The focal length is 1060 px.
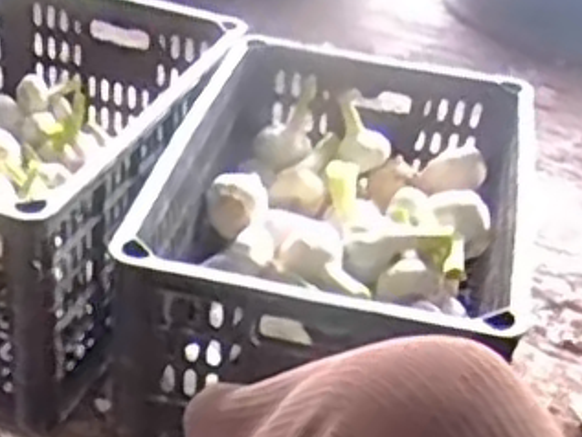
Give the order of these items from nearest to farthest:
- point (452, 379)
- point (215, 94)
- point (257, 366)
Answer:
1. point (452, 379)
2. point (257, 366)
3. point (215, 94)

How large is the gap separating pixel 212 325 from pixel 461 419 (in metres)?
0.317

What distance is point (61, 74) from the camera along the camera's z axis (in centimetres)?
114.3

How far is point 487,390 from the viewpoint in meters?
0.493

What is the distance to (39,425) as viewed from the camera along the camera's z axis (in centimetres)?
87.9

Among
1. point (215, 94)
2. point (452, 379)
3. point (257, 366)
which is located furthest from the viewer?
point (215, 94)

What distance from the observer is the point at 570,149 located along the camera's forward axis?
52.86 inches

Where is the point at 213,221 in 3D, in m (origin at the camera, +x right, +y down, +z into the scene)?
(-0.068, 0.003, 0.939)

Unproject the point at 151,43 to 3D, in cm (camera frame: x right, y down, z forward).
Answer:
(-14.4, -18.0, 111.2)

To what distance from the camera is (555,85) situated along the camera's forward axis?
1.455 m

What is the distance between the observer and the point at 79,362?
36.67 inches

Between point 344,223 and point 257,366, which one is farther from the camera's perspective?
point 344,223

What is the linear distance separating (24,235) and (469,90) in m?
0.429

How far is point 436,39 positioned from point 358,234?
2.463 feet

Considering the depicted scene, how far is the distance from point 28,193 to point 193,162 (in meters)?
0.199

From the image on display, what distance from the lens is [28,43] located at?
1129 millimetres

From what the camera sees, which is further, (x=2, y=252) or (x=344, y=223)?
(x=344, y=223)

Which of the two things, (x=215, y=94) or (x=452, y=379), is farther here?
(x=215, y=94)

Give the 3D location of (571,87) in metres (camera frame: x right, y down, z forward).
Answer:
(0.377, -0.175, 1.451)

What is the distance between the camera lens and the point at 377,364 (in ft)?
1.683

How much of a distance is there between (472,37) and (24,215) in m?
0.967

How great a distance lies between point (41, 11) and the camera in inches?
44.16

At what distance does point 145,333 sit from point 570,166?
71.2 cm
